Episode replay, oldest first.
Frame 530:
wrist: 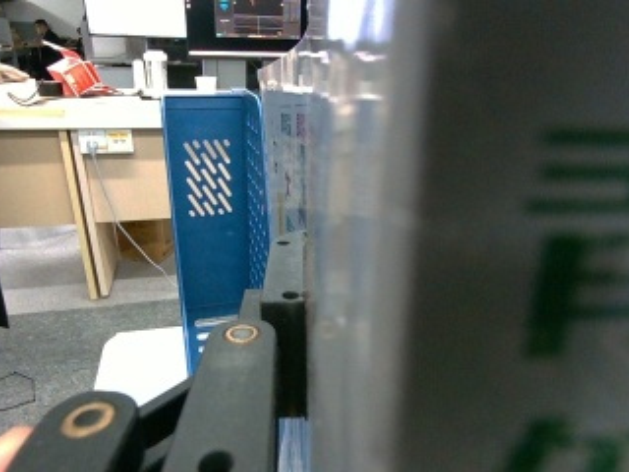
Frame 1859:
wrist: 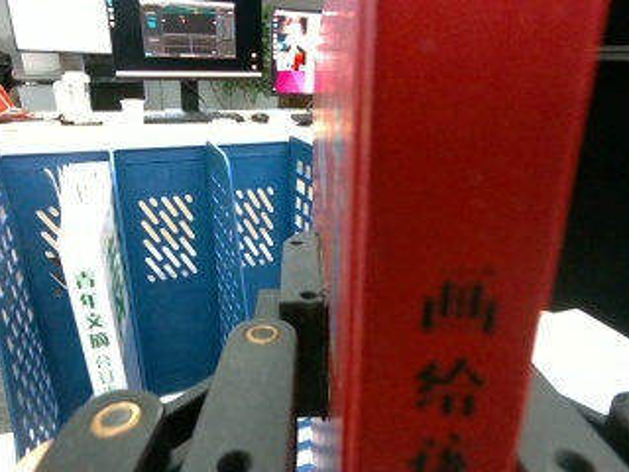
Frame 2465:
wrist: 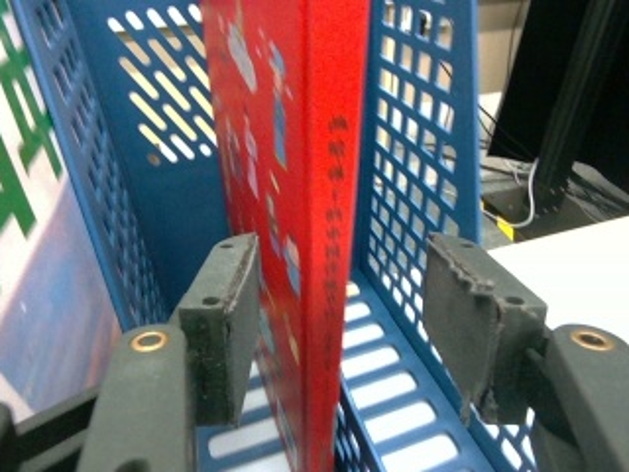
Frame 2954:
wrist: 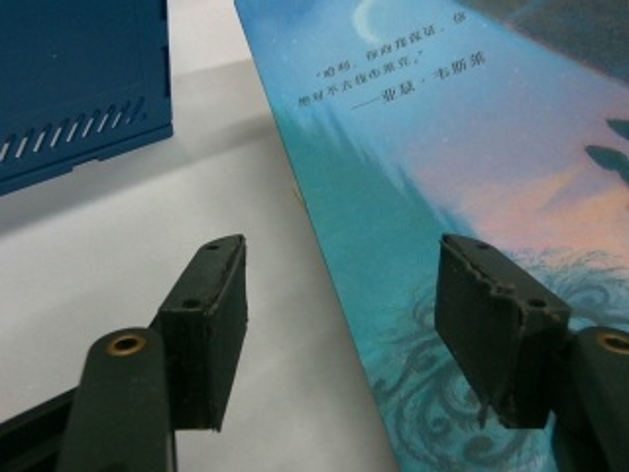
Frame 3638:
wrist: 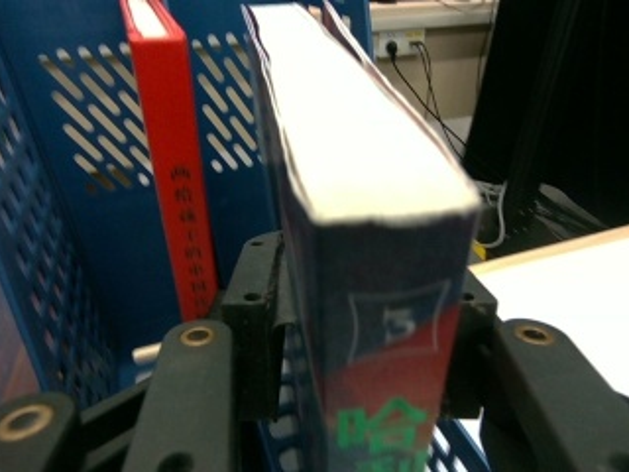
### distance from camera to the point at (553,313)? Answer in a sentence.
The picture puts the point at (553,313) at a depth of 0.37 m.

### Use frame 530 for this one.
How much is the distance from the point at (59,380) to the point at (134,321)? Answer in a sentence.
The 3D distance between the point at (59,380) and the point at (134,321) comes to 0.33 m.

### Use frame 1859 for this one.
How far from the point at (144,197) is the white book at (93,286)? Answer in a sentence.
The estimated distance from the point at (144,197) to the white book at (93,286) is 0.20 m.

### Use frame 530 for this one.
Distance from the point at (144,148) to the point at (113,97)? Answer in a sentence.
The point at (113,97) and the point at (144,148) are 0.30 m apart.

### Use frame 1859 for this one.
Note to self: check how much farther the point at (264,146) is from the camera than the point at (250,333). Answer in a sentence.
Along the optical axis, the point at (264,146) is offset behind the point at (250,333) by 0.34 m.

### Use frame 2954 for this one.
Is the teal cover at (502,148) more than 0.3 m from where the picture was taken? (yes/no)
No.

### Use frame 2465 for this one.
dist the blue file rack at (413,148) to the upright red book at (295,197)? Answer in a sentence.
The vector from the blue file rack at (413,148) to the upright red book at (295,197) has a length of 0.15 m.

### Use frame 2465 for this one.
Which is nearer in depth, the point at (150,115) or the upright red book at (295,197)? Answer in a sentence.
Weighing the point at (150,115) against the upright red book at (295,197) for camera distance, the nearer is the upright red book at (295,197).

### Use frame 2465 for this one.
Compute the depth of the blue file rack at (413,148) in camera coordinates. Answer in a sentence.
The camera sees the blue file rack at (413,148) at a depth of 0.24 m.

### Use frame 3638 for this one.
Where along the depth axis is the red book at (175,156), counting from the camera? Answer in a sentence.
The red book at (175,156) has a depth from the camera of 0.10 m.

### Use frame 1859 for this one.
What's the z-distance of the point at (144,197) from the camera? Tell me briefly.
The point at (144,197) sits 0.39 m from the camera.

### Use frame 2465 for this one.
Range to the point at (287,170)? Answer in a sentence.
The camera is separated from the point at (287,170) by 0.12 m.

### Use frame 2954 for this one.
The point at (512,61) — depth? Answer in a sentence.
The point at (512,61) has a depth from the camera of 0.15 m.

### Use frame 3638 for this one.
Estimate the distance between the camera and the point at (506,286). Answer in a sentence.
The distance from the camera to the point at (506,286) is 0.40 m.

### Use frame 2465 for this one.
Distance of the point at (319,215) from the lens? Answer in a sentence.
From where the picture was taken, the point at (319,215) is about 0.11 m away.

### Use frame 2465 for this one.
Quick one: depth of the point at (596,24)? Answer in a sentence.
The point at (596,24) appears at a camera distance of 1.16 m.

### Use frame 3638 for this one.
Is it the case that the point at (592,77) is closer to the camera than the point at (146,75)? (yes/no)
No.

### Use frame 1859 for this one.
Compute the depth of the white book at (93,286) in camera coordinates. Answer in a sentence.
The distance from the camera to the white book at (93,286) comes out to 0.20 m.

